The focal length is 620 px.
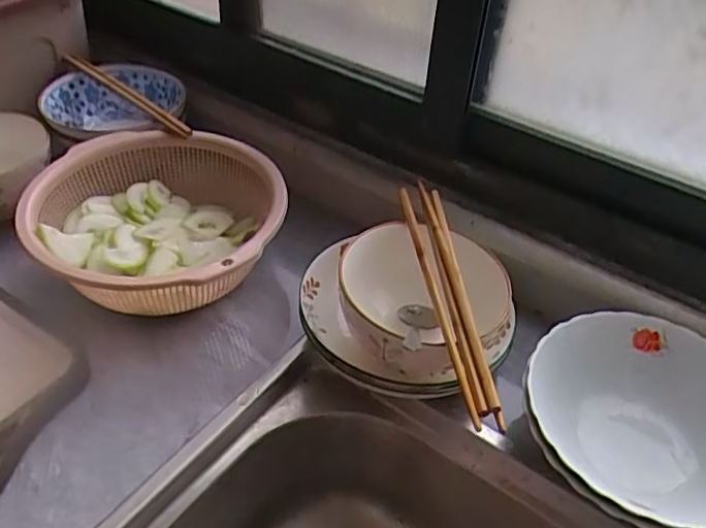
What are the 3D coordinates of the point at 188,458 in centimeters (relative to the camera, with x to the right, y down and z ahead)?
(-11.8, 13.9, 44.5)

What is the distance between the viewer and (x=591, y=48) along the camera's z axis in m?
0.488

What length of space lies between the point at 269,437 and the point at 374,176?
0.958 feet

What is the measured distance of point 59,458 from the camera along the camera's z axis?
1.465ft

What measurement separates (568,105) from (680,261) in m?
0.159

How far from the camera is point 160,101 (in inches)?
28.67

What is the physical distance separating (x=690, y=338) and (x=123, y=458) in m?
0.431

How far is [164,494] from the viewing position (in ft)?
1.406

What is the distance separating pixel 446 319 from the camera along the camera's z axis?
423 mm

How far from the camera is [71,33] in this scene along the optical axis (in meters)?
0.743

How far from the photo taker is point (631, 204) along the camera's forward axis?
49.2 cm

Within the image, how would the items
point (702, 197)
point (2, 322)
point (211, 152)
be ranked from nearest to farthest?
point (702, 197), point (2, 322), point (211, 152)

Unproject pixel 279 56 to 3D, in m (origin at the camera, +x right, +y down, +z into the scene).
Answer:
(-0.079, -0.222, 0.663)

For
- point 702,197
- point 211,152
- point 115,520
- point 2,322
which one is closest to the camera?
point 115,520

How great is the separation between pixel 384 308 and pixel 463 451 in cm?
12.6

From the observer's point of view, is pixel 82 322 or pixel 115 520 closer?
pixel 115 520

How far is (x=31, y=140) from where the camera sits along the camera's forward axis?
0.631 metres

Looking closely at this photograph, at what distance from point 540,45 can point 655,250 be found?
19.2cm

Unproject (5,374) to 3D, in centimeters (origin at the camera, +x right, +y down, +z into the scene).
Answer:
(-26.2, 8.4, 47.0)

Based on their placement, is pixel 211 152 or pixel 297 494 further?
pixel 211 152

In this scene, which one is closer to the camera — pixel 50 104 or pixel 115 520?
pixel 115 520

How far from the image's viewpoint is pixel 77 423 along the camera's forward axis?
0.467 metres

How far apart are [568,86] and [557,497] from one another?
12.70 inches
